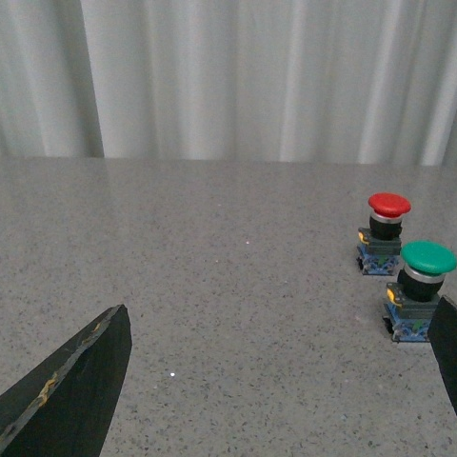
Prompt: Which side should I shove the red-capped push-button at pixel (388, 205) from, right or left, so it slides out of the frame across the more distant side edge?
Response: right

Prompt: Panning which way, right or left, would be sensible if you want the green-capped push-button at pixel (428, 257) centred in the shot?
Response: right

